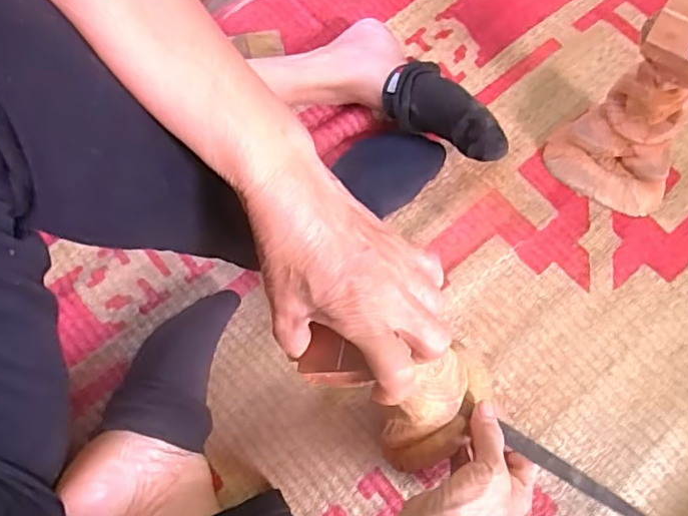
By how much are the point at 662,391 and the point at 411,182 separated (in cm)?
30.1

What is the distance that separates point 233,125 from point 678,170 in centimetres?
48.3

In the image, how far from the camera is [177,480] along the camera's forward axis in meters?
0.456

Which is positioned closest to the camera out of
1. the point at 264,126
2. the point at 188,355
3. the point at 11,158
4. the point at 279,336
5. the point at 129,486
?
the point at 11,158

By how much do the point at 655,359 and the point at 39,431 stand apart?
19.31 inches

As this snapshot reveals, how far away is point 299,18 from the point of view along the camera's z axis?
670 millimetres

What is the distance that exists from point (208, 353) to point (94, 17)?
29.5 centimetres

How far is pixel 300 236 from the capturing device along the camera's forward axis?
1.032ft

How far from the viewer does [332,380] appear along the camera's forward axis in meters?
0.357

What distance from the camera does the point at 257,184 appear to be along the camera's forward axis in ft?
1.006

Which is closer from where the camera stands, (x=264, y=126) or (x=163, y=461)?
(x=264, y=126)

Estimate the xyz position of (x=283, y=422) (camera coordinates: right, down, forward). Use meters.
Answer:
(-0.051, 0.143, 0.512)

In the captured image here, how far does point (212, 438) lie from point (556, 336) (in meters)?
0.320

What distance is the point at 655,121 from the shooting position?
1.715 ft

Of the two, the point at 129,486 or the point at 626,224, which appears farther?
the point at 626,224

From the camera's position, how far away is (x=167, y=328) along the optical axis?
1.725ft

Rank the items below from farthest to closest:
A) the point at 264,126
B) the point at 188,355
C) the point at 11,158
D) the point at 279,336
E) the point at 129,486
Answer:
1. the point at 188,355
2. the point at 129,486
3. the point at 279,336
4. the point at 264,126
5. the point at 11,158

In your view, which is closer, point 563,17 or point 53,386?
point 53,386

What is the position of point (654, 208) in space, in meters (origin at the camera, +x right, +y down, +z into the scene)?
(0.304, -0.048, 0.560)

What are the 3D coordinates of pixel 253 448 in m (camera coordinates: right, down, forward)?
(-0.076, 0.163, 0.507)

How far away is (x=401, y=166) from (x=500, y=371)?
0.217m

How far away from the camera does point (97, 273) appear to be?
22.33 inches

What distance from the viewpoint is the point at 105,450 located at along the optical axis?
446 millimetres
